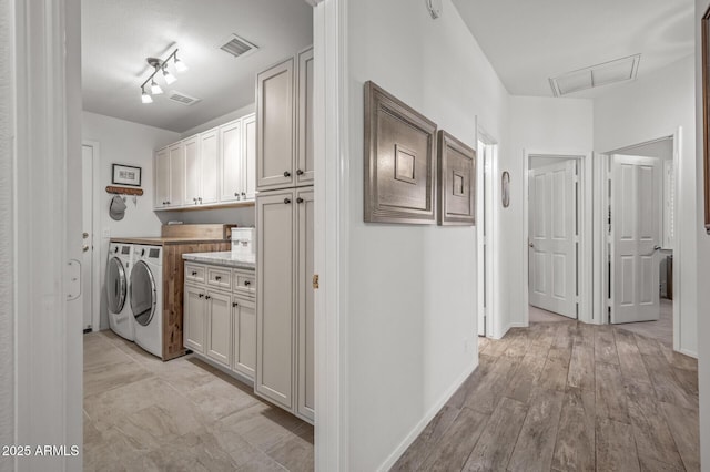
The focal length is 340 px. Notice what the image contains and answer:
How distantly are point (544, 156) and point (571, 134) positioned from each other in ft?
1.32

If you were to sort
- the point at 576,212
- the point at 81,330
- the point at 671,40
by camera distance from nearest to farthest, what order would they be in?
the point at 81,330 → the point at 671,40 → the point at 576,212

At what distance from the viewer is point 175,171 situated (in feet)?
13.5

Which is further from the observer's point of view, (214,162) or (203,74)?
(214,162)

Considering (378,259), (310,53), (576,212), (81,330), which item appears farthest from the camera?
(576,212)

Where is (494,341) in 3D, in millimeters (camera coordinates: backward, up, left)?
(-3404, -1072, -1409)

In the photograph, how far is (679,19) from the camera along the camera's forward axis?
2547 millimetres

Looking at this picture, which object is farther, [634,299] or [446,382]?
[634,299]

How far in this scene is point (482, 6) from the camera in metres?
2.36

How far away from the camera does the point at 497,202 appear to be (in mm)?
3498

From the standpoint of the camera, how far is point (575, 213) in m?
4.18

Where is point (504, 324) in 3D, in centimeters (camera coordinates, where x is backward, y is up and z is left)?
(-365, -96, -162)

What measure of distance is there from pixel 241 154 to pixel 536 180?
13.2ft

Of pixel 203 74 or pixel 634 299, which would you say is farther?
pixel 634 299

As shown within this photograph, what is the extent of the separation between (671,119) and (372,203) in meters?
3.64

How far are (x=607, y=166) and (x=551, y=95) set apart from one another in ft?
3.51

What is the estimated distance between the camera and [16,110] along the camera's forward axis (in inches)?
20.7

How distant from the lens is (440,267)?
217cm

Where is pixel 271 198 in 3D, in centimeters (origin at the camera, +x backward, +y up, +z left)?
(-205, 23, 51)

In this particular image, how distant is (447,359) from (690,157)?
3.04 meters

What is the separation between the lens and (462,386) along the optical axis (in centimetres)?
244

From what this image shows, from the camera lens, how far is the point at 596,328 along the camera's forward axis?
385 centimetres

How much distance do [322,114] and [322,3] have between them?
430 millimetres
